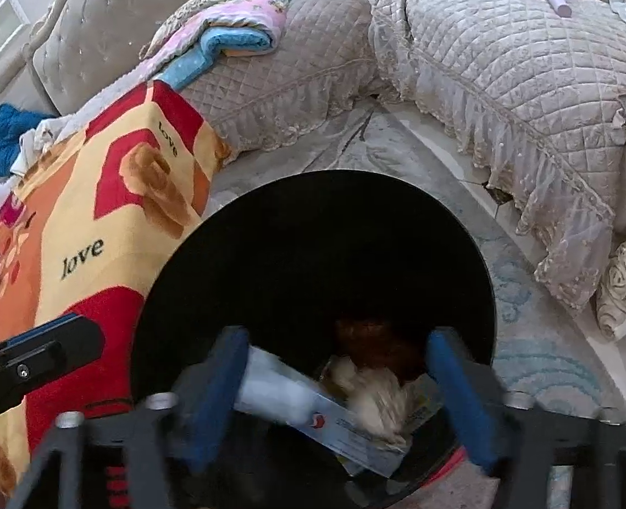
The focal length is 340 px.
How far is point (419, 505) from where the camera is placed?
0.427 meters

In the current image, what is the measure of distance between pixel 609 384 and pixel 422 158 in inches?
28.16

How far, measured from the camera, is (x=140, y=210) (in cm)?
26.0

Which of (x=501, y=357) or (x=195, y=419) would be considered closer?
(x=195, y=419)

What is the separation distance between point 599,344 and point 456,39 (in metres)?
0.668

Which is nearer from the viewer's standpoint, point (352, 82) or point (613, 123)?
point (613, 123)

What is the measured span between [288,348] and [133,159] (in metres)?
0.249

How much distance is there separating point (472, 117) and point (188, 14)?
0.916m

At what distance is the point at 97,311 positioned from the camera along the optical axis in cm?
19.3

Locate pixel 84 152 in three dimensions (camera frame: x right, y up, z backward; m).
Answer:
(-0.332, 0.143, -0.394)

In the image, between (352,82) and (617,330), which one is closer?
(617,330)

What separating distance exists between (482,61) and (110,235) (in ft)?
2.110

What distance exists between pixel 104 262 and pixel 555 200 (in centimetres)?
59.8

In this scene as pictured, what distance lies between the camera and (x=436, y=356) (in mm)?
107

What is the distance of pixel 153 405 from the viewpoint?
2.95 inches

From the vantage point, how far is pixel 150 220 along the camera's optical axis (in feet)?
0.874

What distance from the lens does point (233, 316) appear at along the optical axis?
0.260 meters

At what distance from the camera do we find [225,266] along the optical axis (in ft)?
0.785

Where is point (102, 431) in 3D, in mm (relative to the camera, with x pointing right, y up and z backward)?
(-54, -45, -66)

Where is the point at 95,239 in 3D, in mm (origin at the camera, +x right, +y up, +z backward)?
(-180, 11, -239)

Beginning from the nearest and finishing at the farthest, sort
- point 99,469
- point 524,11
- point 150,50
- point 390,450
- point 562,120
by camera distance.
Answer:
point 99,469, point 390,450, point 562,120, point 524,11, point 150,50

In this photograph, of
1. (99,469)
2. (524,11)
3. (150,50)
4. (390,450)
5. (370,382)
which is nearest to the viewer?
(99,469)

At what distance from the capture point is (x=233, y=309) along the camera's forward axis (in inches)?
10.17
